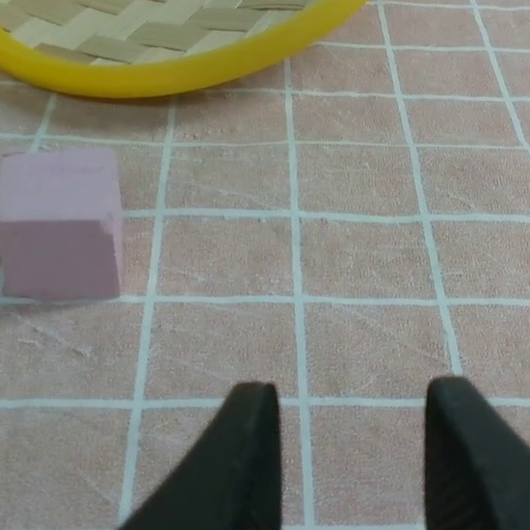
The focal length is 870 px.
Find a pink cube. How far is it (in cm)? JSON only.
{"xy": [59, 216], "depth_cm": 25.4}
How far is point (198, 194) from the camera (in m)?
0.32
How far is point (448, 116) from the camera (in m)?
0.36
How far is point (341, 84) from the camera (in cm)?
37.6
